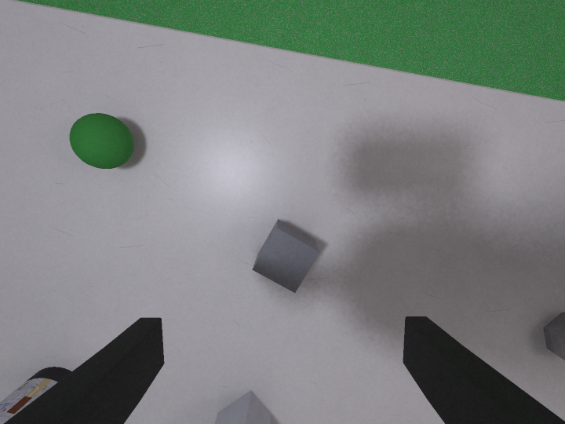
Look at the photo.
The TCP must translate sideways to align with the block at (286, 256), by 0.3 cm right.
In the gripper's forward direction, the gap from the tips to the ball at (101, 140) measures 10.1 cm.
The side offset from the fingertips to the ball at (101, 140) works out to 13.2 cm left.
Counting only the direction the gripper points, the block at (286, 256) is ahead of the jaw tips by 10.4 cm.
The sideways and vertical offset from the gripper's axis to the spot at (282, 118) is 0.0 cm left and 11.5 cm up.
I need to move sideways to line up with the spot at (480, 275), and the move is 18.2 cm right.
